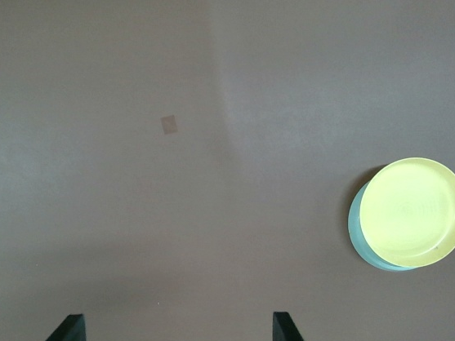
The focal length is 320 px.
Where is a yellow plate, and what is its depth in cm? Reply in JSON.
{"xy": [408, 211], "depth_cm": 54.7}
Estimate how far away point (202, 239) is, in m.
0.564
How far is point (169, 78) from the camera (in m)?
0.546
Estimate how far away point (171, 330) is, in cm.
57.5
